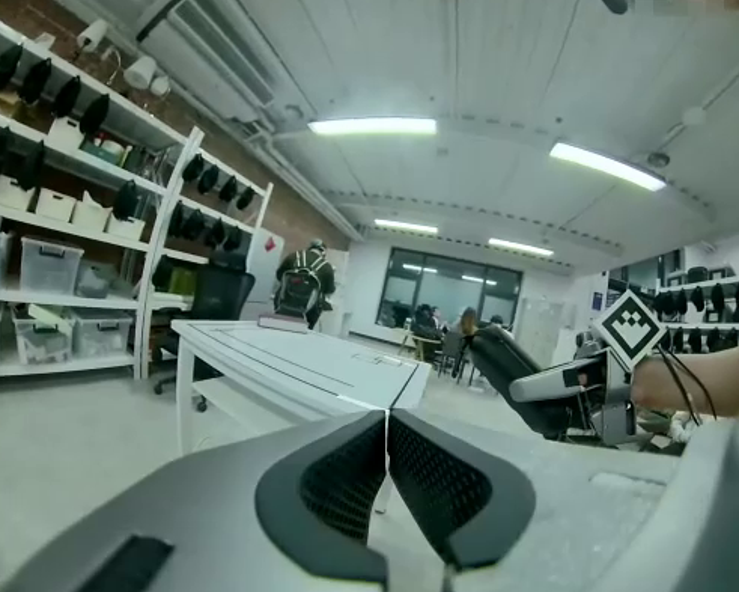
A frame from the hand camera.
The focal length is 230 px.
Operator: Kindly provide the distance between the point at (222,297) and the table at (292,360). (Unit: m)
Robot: Roughly 1.55 m.
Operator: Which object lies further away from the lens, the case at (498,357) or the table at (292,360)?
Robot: The table.
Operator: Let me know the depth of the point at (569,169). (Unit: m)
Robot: Roughly 1.76 m.
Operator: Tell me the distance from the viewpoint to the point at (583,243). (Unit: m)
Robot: Roughly 2.87 m.
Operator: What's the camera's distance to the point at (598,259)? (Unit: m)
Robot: Roughly 3.22 m.
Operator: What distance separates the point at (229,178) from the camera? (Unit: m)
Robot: Roughly 1.79 m.
